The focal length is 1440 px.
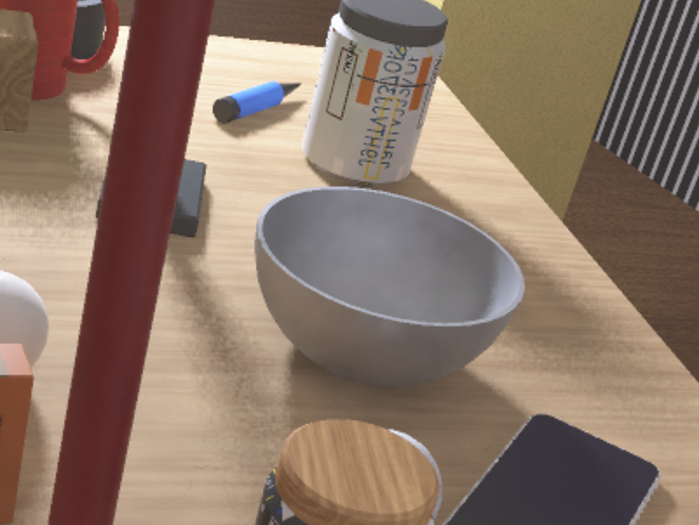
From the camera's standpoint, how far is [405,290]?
873 millimetres

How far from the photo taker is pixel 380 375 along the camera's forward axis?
2.527 feet

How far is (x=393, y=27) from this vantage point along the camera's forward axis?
980mm

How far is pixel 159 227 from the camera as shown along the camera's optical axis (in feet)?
1.61

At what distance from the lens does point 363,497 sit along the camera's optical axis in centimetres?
51.6

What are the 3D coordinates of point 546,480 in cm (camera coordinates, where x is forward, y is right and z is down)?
(75.0, 10.2, 11.3)

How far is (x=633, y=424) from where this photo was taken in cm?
83.7

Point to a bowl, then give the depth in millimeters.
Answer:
[382,276], 876 millimeters

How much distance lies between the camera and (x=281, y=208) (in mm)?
833

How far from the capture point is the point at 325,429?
548 millimetres

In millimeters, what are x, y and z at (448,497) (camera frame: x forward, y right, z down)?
(729, 51, 120)
